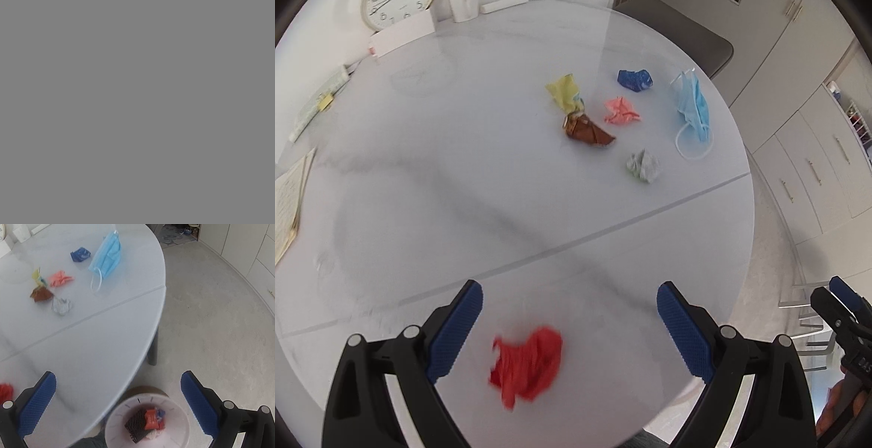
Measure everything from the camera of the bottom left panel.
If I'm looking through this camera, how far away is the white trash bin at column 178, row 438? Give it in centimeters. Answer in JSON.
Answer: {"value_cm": 40.9}
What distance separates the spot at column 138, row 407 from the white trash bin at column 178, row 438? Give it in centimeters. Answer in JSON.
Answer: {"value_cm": 20.1}
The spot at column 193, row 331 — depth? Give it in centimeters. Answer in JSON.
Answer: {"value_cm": 107.4}
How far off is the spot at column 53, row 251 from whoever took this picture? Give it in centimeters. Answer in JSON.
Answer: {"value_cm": 41.0}
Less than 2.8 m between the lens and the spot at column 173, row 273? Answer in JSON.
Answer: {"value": true}
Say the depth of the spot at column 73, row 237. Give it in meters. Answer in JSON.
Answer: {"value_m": 0.442}
